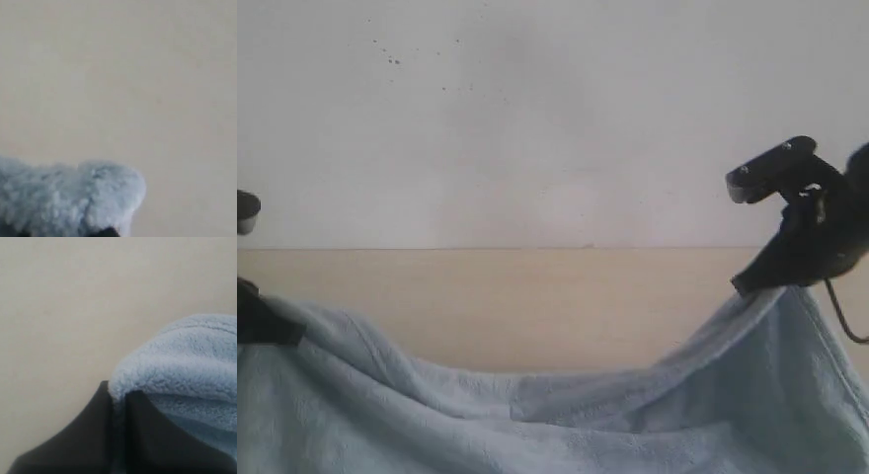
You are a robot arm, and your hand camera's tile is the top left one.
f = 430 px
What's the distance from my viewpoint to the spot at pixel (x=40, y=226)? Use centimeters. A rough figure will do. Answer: I'd estimate 10 cm.
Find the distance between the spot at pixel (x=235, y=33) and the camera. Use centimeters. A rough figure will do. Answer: The camera is 39 cm from the spot at pixel (x=235, y=33).
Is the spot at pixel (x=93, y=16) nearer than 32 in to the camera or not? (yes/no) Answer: yes
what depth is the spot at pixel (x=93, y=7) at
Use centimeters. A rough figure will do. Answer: It's 33 cm away.
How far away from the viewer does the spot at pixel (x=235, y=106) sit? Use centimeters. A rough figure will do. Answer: The depth is 37 cm.
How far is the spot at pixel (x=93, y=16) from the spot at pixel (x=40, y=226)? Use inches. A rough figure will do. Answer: Estimated: 10 in.
